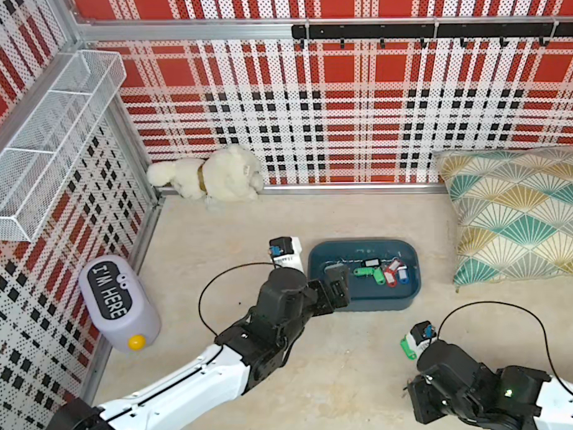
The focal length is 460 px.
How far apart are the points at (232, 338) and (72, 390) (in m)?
0.531
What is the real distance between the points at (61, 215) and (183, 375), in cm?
56.1
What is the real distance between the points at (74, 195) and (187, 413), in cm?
63.6
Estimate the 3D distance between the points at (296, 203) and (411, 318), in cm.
44.4
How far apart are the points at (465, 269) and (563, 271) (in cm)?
20.7
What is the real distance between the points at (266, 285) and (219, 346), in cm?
9.9
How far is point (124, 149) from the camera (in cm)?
112.0
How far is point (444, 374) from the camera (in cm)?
61.3
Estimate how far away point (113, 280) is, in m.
0.929
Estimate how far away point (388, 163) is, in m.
1.259
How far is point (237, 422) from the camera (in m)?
0.846
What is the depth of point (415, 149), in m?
1.215
